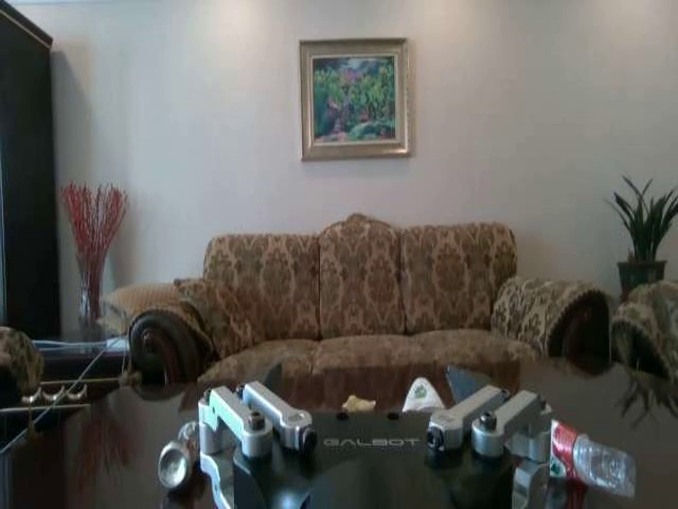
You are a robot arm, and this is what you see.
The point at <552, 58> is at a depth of 260 cm.
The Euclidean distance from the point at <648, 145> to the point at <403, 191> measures 187 cm.
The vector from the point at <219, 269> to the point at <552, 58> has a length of 269 cm.
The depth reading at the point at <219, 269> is 223 cm.
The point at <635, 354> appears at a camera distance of 152 cm.
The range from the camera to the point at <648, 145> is 259 cm.
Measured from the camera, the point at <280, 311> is 217 cm away.
